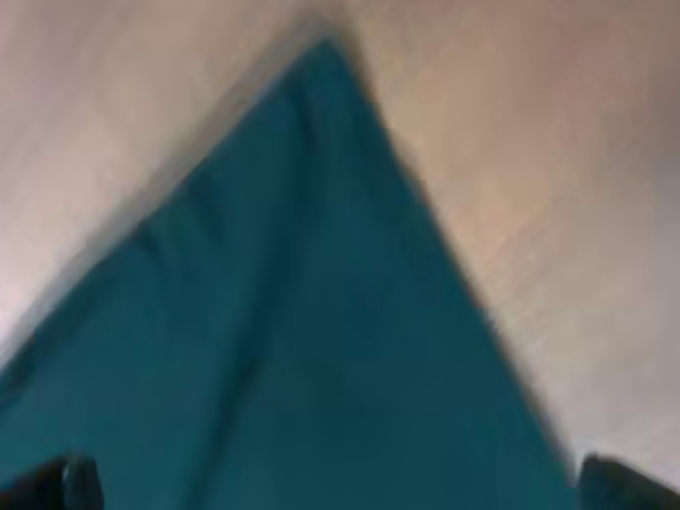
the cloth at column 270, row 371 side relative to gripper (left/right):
Left
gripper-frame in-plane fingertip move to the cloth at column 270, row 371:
Left by 35 mm; down by 75 mm
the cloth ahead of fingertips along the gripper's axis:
148 mm
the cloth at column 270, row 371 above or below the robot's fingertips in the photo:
Above
